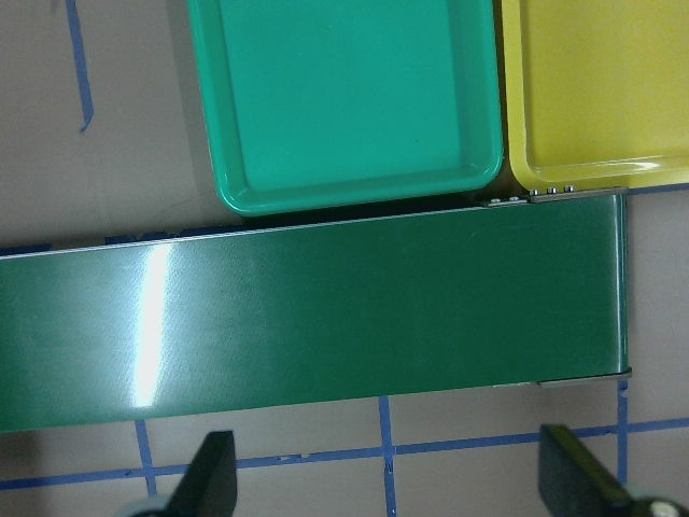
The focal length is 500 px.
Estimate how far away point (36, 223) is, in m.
0.473
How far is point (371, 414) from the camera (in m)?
0.501
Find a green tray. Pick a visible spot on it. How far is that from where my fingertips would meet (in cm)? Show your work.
Where the fingertips would meet: at (383, 438), depth ≈ 16.0 cm
Green tray: at (342, 101), depth ≈ 45.1 cm
Ahead = object depth − fingertip depth = 45.1 − 16.0 = 29.1 cm
Right of the fingertips ≈ -1.5 cm
Down from the fingertips ≈ -19.9 cm
Total distance = √(ahead² + right² + down²) = √(29.1² + (-1.5)² + (-19.9)²) = 35.3 cm
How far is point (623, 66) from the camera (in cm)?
44.5
